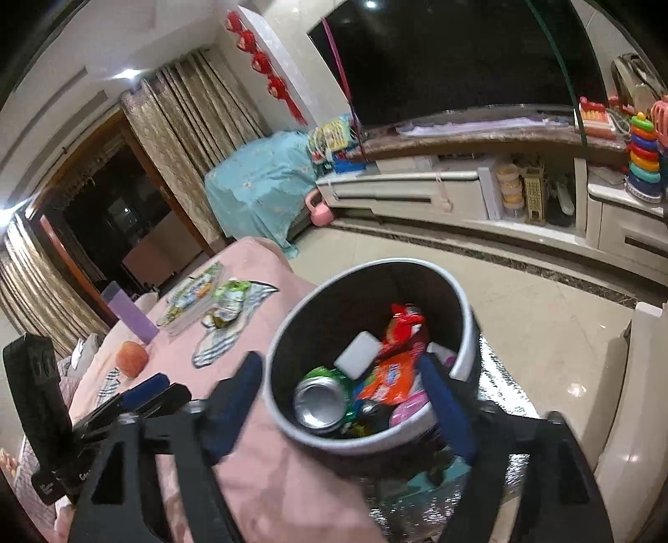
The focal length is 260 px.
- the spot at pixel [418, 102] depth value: 0.87 m
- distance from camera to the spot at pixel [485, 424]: 0.06 m
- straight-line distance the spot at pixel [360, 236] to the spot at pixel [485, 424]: 1.45 m
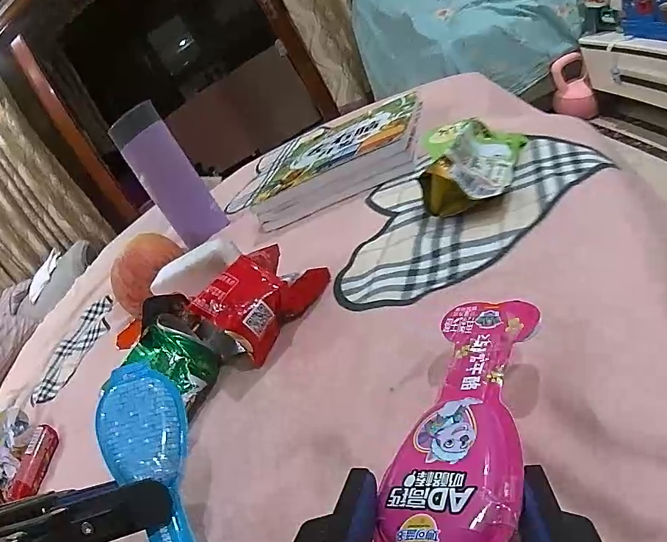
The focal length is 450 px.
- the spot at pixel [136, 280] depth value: 0.44 m
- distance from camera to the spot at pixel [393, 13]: 1.70 m
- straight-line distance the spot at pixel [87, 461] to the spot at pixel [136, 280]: 0.19 m
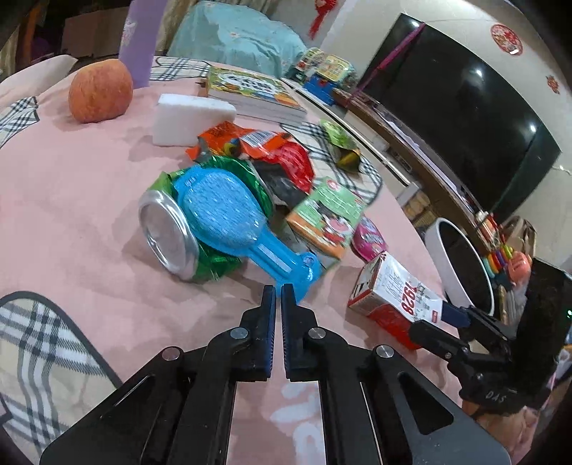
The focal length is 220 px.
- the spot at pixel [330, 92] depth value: 1.10 m
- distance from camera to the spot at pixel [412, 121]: 0.96 m
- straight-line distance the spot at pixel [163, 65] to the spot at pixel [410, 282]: 0.58 m
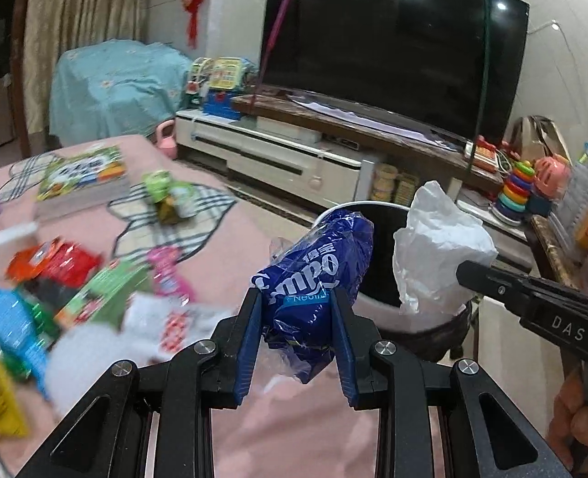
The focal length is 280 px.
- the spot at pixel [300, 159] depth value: 1.18 m
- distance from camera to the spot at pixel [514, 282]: 0.12 m
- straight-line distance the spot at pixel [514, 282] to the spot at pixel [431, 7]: 1.17 m
